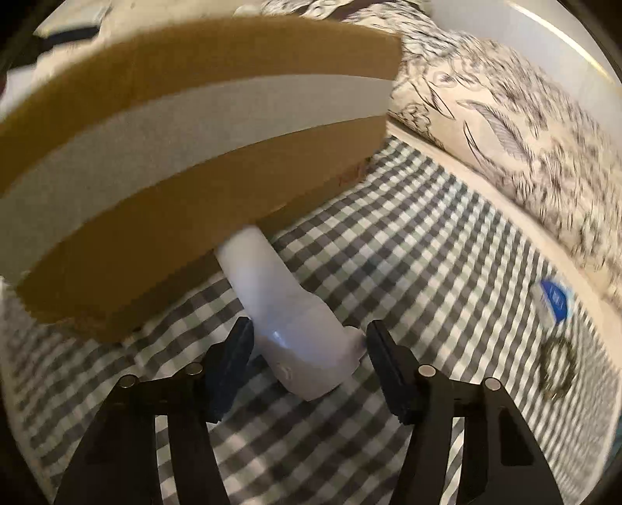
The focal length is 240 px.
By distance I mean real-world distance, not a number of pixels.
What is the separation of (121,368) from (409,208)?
0.276 m

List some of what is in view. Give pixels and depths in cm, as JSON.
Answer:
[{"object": "checked cloth", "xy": [408, 233], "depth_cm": 19.8}, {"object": "white bottle", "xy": [289, 310], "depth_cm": 11.1}, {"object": "cardboard box", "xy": [186, 155], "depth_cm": 7.6}]

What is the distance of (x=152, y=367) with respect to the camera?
0.116m

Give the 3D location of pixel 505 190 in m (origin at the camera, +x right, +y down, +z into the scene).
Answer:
(0.287, -0.104, 0.255)

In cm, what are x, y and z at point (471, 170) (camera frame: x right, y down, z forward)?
(24.1, -13.6, 28.2)

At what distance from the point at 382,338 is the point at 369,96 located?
0.147m

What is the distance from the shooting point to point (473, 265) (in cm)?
18.6

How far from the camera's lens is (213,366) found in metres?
0.075

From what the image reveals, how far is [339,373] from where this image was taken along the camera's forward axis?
10.7cm

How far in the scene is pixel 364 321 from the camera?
15.2 centimetres

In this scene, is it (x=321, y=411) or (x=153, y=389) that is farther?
(x=321, y=411)

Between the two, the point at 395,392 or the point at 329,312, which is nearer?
the point at 395,392

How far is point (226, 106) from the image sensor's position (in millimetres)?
73

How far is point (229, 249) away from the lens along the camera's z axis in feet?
0.413

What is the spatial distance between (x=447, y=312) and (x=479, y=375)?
2.29 inches

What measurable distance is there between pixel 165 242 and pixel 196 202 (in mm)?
23

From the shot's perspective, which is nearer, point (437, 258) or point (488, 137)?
point (437, 258)

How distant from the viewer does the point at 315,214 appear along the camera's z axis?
19.9 centimetres
